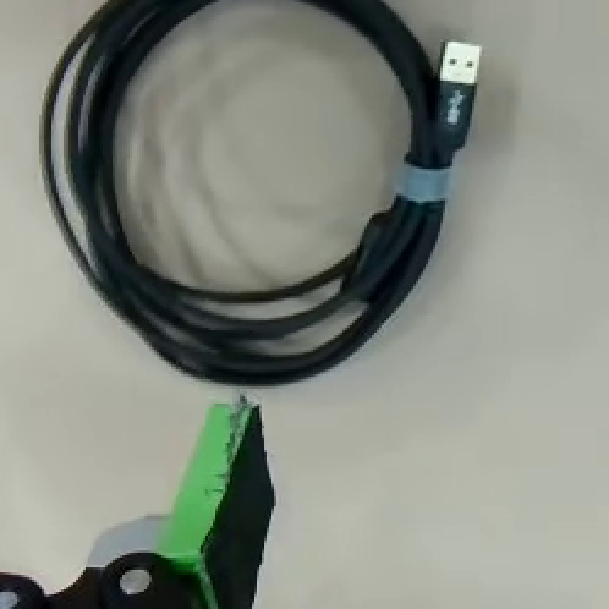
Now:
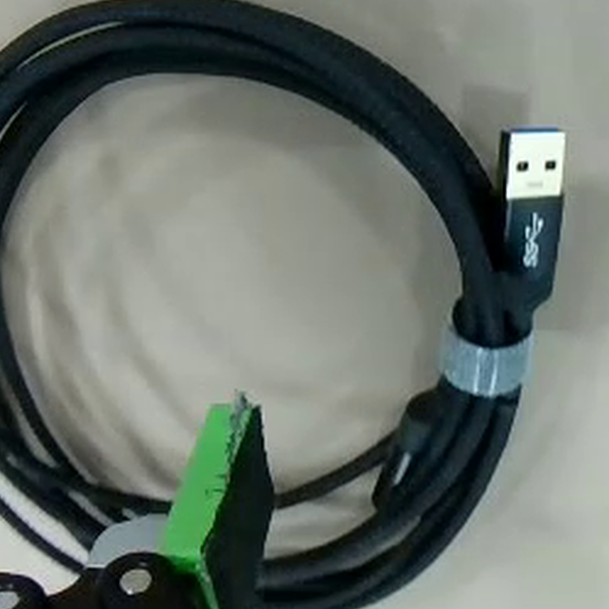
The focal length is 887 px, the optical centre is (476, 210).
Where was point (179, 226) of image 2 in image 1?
[244, 97]
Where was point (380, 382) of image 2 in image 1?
[357, 209]
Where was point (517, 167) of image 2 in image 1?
[448, 62]
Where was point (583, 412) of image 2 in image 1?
[484, 243]
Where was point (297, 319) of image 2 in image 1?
[309, 163]
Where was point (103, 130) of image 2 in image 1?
[205, 33]
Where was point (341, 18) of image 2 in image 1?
out of view
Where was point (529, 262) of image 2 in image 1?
[452, 121]
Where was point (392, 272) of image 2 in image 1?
[372, 136]
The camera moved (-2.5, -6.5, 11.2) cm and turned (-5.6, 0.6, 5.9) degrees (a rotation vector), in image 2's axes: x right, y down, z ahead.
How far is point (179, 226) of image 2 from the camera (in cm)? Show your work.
Match in image 1: (244, 97)
Lens distortion: too large to triangulate
Depth by eye ≈ 19.2 cm
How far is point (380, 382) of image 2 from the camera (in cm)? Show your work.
Match in image 1: (357, 209)
Lens distortion: small
Corrected for the turn = (357, 209) rotated by (5.6, -0.6, -5.9) degrees = (343, 135)
Shift in y = 135 - 382 = -247 px
Pixels from centre = 135 - 210 = -75 px
Depth = (focal length × move down - pixels from centre × move ahead) / shift = (887 × (-6.5) - (-75) × 11.2) / (-247) = (-5765.5 - (-840)) / (-247) = -4925.5 / (-247) = 19.9 cm
